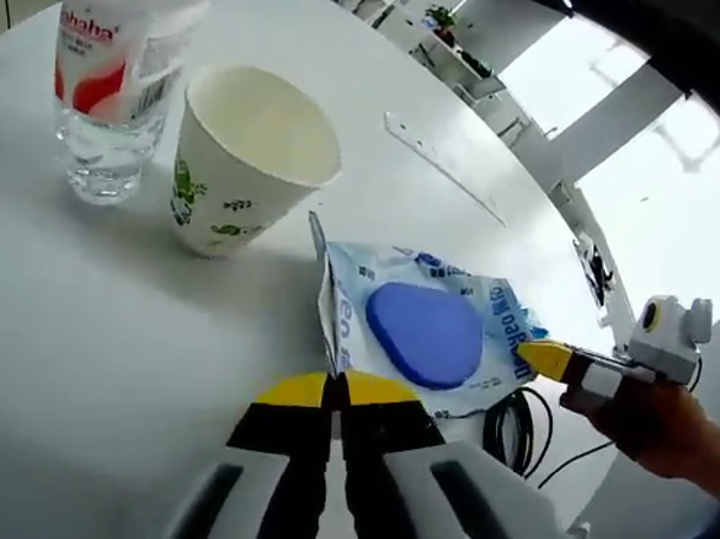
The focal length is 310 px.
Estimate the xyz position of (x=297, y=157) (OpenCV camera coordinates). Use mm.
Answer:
(-29, -51, 133)

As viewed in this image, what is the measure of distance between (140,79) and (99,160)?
0.047 m

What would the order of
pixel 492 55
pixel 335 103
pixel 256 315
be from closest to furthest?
pixel 256 315
pixel 335 103
pixel 492 55

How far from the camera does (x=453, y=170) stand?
44.5cm

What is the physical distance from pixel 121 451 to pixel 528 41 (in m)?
5.281

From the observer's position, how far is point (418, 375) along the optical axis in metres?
0.174

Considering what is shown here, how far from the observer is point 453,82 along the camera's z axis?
9.371 feet

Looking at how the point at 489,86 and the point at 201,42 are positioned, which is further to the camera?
the point at 489,86

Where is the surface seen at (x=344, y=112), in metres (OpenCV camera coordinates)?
(-0.016, -0.177, 0.315)

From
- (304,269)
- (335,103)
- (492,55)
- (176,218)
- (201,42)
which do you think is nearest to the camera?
(176,218)

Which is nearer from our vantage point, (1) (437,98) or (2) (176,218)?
(2) (176,218)

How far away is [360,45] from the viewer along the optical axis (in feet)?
1.648

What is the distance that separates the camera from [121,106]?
0.072 metres

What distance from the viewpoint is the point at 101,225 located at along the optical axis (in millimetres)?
115

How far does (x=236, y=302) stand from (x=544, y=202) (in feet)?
3.989

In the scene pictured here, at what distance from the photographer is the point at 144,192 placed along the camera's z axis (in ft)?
0.453

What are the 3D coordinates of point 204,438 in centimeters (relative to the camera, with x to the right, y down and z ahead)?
(-6.9, 8.0, 11.3)

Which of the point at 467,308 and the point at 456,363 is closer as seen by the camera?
the point at 456,363

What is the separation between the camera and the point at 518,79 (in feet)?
10.517

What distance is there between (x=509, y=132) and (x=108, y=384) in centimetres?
363.4

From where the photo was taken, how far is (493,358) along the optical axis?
0.740ft

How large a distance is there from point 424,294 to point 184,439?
167mm

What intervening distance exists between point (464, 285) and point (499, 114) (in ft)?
12.497
